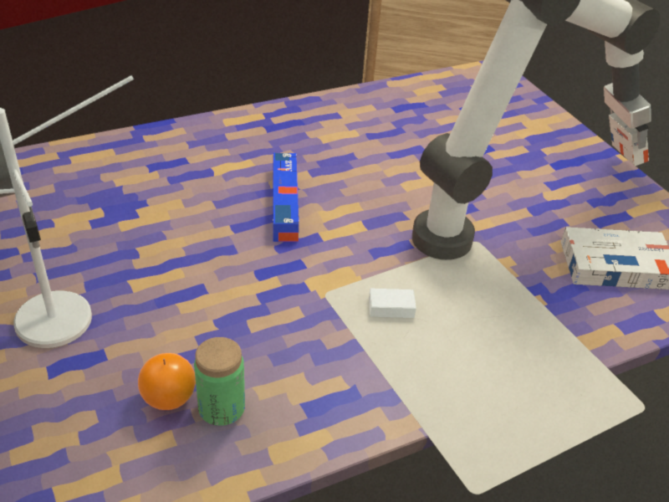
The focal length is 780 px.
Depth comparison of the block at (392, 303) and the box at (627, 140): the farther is the box.
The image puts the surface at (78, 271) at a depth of 123 cm.
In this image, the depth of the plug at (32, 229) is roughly 86 cm.
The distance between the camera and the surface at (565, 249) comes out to 133 cm.
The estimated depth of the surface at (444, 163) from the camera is 121 cm.
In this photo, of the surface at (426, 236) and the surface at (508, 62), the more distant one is the surface at (426, 236).
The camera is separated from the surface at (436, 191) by 125 cm.
